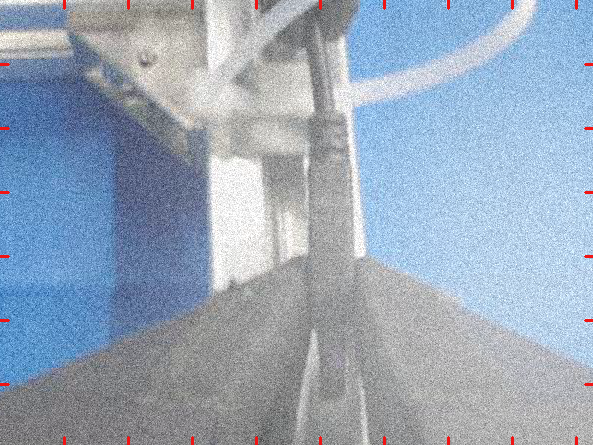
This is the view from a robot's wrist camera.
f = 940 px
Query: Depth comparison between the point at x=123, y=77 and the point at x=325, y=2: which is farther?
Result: the point at x=123, y=77
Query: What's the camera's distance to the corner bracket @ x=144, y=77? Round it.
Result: approx. 8 inches
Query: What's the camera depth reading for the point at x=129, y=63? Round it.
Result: approx. 8 inches
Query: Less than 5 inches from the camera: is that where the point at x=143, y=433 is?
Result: yes
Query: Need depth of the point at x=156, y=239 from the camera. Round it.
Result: approx. 8 inches
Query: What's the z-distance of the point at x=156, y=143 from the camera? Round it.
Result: approx. 9 inches
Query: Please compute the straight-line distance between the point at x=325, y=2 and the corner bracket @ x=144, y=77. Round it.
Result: approx. 2 inches
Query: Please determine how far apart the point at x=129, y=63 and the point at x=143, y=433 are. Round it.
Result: approx. 5 inches
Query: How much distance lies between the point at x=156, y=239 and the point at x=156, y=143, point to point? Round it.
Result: approx. 1 inch
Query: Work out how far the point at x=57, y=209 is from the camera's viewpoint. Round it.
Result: approx. 8 inches
